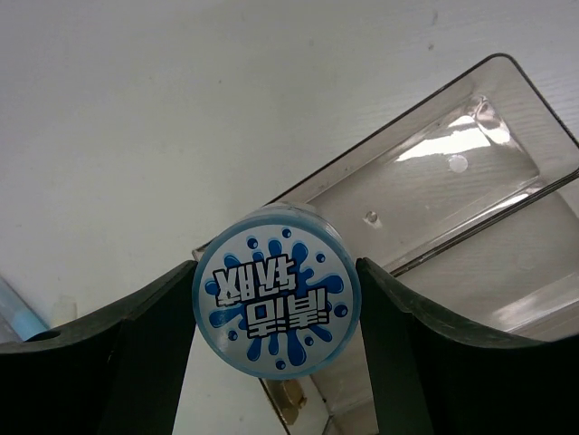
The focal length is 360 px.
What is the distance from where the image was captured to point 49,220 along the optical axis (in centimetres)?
37.5

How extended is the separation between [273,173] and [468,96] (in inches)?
6.22

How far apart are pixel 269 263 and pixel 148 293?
0.04 meters

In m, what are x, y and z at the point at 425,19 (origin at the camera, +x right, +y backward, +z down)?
(0.102, -0.270, -0.153)

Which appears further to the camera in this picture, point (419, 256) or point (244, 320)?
point (419, 256)

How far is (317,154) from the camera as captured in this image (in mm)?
290

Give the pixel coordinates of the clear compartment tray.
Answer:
[470,154]

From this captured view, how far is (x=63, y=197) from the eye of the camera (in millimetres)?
370

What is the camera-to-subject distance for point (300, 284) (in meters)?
0.13

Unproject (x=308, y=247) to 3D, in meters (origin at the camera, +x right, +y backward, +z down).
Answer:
(0.006, -0.129, 0.010)

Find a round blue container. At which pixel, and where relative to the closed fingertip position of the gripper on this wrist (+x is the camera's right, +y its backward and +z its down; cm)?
(276, 290), offset (0.0, 1.8, 0.7)

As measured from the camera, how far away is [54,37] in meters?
0.39

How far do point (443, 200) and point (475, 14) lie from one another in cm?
13.8

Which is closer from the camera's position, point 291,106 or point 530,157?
point 530,157

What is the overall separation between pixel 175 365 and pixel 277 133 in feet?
0.73

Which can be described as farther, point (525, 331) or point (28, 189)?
point (28, 189)

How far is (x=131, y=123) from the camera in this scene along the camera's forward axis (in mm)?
348

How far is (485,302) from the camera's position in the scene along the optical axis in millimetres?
249

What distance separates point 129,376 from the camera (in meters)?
0.08
